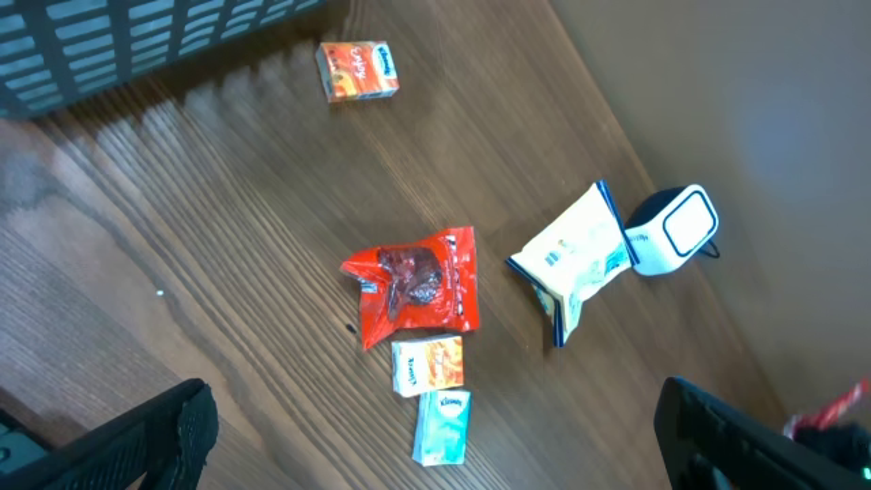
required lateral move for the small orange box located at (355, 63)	left
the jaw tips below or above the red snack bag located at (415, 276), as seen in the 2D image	below
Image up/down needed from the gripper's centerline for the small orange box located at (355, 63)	up
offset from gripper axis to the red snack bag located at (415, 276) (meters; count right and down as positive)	(-0.019, 0.141)
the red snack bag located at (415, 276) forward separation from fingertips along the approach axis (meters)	0.298
